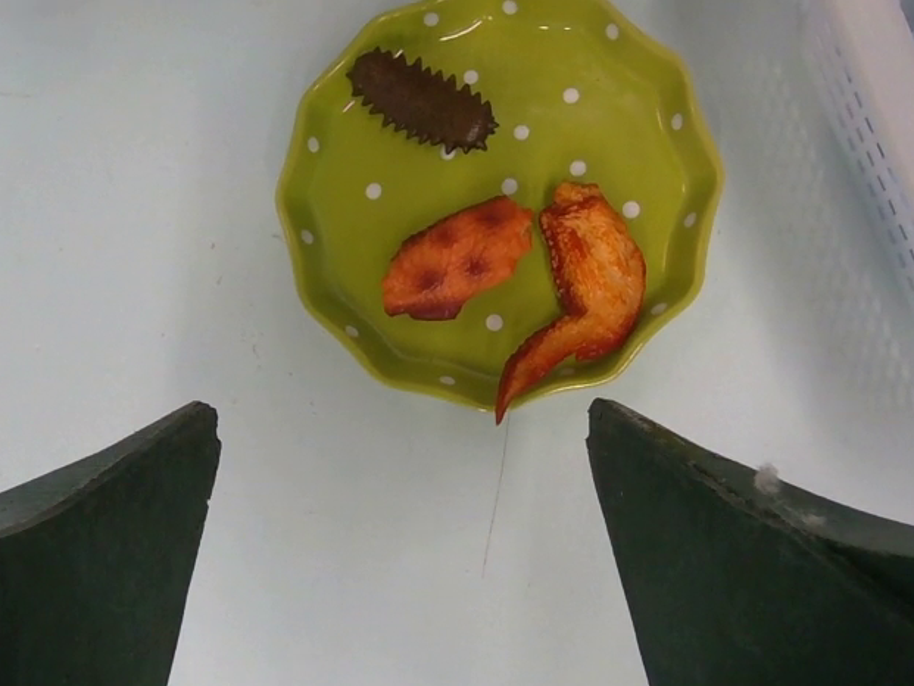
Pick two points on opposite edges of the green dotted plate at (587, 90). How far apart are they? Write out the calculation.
True size ≈ 19.0 cm
Edges: (290, 251), (709, 136)
Size in pixels = sqrt((709 - 290)^2 + (251 - 136)^2) = 434 px
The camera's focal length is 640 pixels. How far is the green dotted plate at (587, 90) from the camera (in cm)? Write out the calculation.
Depth = focal length * true size / size in pixels = 640 * 19.0 / 434 = 28.0 cm
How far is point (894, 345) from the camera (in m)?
0.271
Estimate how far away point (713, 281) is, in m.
0.284
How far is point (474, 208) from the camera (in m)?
0.282
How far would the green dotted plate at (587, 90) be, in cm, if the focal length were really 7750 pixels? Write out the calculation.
Depth = focal length * true size / size in pixels = 7750 * 19.0 / 434 = 339.3 cm
